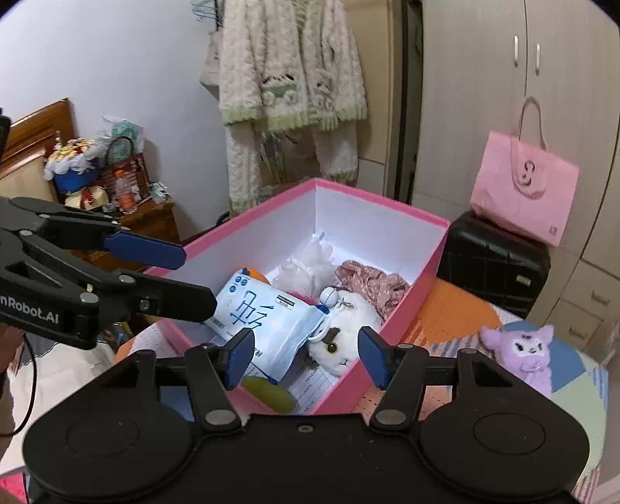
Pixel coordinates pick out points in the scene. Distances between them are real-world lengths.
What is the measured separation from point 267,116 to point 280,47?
0.805ft

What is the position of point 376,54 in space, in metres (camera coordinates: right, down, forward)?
(0.280, -0.842, 0.876)

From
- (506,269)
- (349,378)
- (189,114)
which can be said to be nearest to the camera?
(349,378)

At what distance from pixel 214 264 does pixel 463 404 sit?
302 mm

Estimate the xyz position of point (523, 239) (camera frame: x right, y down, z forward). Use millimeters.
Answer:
(670, -93, 696)

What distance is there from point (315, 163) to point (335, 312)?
3.928 feet

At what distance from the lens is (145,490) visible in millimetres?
31

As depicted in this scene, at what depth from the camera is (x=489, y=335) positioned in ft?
0.921

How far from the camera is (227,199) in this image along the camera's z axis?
1639 millimetres

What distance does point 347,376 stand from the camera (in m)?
0.170

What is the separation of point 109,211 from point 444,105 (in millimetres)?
1276

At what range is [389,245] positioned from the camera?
1.249 ft

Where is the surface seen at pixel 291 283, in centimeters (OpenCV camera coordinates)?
(-1.6, 1.7, 35.2)

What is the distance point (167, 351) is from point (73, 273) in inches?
9.97

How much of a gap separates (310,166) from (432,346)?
48.13 inches

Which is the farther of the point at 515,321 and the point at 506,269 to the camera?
the point at 506,269

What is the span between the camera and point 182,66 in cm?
104.5

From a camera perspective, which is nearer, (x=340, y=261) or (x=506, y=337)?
(x=506, y=337)

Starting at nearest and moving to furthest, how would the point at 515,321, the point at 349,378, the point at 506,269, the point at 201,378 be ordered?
the point at 201,378 < the point at 349,378 < the point at 515,321 < the point at 506,269

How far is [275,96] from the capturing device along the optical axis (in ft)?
2.644

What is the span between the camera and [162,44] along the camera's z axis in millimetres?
911

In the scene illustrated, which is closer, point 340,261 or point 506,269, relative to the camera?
point 340,261

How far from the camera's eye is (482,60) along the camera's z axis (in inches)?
23.07
